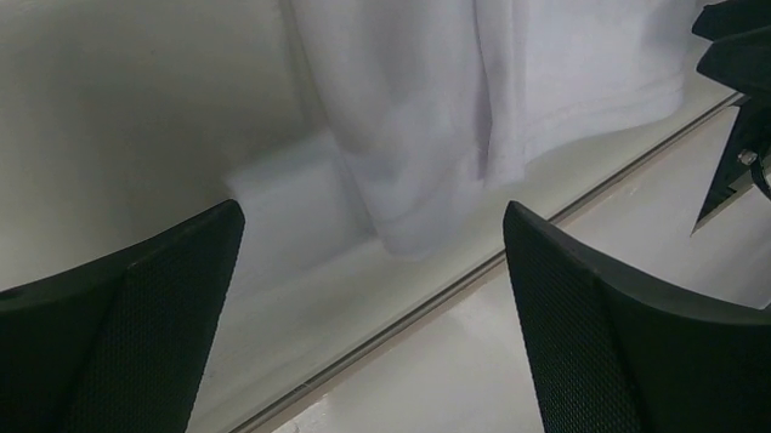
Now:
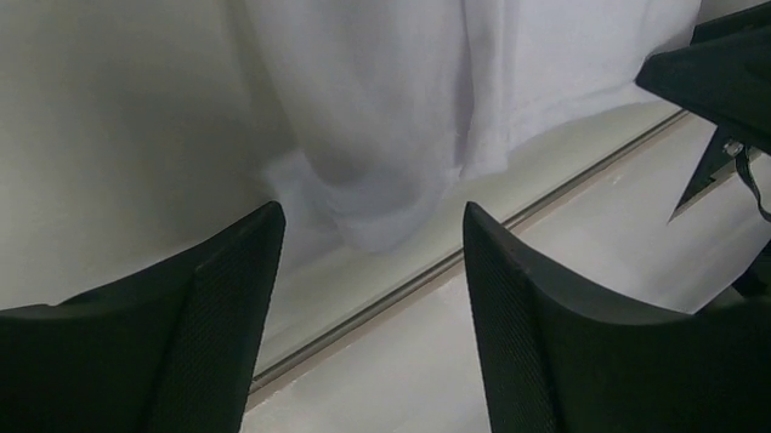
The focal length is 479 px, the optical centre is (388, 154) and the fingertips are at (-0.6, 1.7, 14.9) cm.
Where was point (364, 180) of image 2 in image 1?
[399, 188]
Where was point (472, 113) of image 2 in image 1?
[491, 129]
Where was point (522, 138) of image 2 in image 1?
[538, 152]
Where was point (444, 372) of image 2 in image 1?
[468, 392]
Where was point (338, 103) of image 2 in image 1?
[376, 115]
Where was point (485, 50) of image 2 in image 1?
[499, 72]
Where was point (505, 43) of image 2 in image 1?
[516, 64]
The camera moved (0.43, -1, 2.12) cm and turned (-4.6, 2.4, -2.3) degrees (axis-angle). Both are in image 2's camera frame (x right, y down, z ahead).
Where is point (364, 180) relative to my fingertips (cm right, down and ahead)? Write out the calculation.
Match in image 1: (399, 188)
Lens distortion: small
Without the rotation = (399, 188) rotated by (4.6, -2.4, 2.3) degrees = (378, 150)
Shift in y = 150 - 180 = -30 px
Pixels from centre = 150 - 154 = -4 px
Depth = (focal length * move down - pixels from centre * move ahead) / shift = (479 * (-1) - (-4) * 2.12) / (-30) = (-479 - (-8.48)) / (-30) = -470.52 / (-30) = 15.7 cm
Right of the camera = (x - centre x) * depth / focal length = (364 - 388) * 15.7 / 479 = -0.8 cm
Down from the camera = (y - centre y) * depth / focal length = (180 - 154) * 15.7 / 479 = 0.9 cm
From the fingertips = (right, down, depth) - fingertips = (-0.8, 0.9, 15.7) - (-0.6, 1.7, 14.9) = (-0.2, -0.8, 0.8) cm
Between the fingers? maybe
